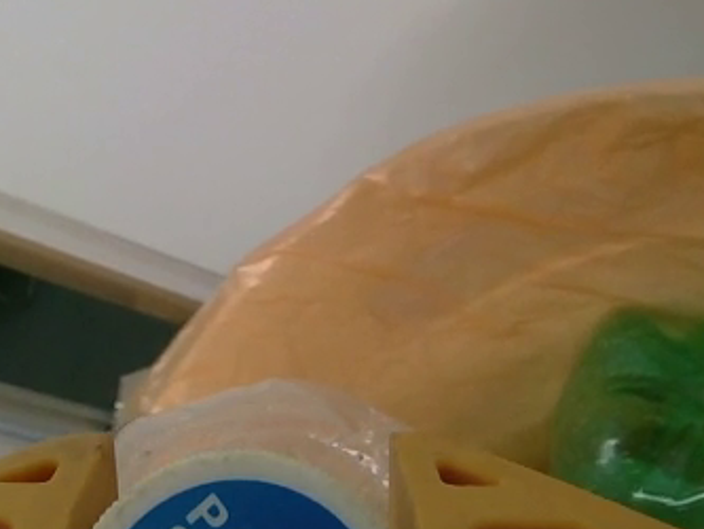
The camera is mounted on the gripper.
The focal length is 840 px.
Q1. I'm trying to figure out if the surface at (282,305) or the surface at (688,235) is closer to the camera. Which?
a: the surface at (282,305)
b: the surface at (688,235)
A1. b

Q2. For this image, determine the depth of the surface at (576,134).
a: 14 centimeters
b: 30 centimeters
A2. a

Q3. How far into the scene is the surface at (261,189), counting from the camera?
a: 58 centimeters
b: 29 centimeters
A3. a

Q4. Quick check: how far is the surface at (26,117) from the surface at (261,189)?
a: 60 centimeters
b: 9 centimeters
c: 32 centimeters
d: 17 centimeters
A4. d

Q5. Which one is deeper in the image, the surface at (26,117) or the surface at (603,455)?
a: the surface at (26,117)
b: the surface at (603,455)
A5. a

Q6. If I'm looking through this camera, how far away is the surface at (64,405)?
a: 89 centimeters
b: 135 centimeters
A6. a

